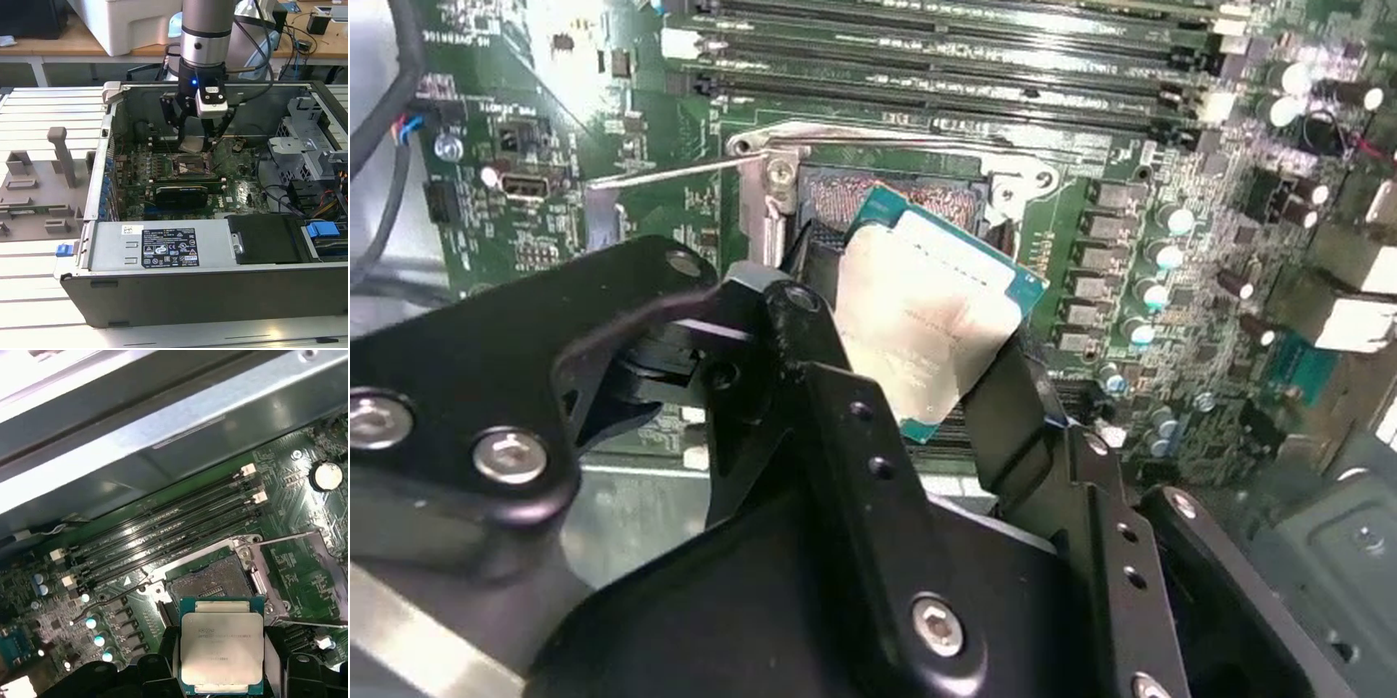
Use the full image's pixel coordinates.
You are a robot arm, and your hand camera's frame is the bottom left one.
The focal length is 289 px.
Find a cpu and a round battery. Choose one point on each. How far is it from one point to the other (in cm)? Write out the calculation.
Cpu: at (222, 644), depth: about 14.9 cm
Round battery: at (326, 474), depth: about 20.9 cm
Difference in the image plane: about 12.8 cm
Depth difference = 20.9 - 14.9 = 6.0 cm
Distance = sqrt(difference in the image plane^2 + depth difference^2) = sqrt(12.8^2 + 6.0^2) = 14.1 cm
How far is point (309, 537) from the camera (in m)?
0.22
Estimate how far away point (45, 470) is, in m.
0.07
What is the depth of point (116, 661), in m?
0.22
